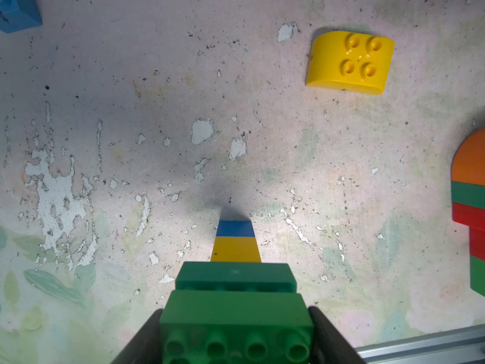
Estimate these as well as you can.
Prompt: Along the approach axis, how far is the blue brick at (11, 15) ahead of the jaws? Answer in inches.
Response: 5.0 in

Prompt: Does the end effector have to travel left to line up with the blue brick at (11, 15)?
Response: Yes

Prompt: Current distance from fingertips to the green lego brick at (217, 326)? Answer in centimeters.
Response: 2.1 cm

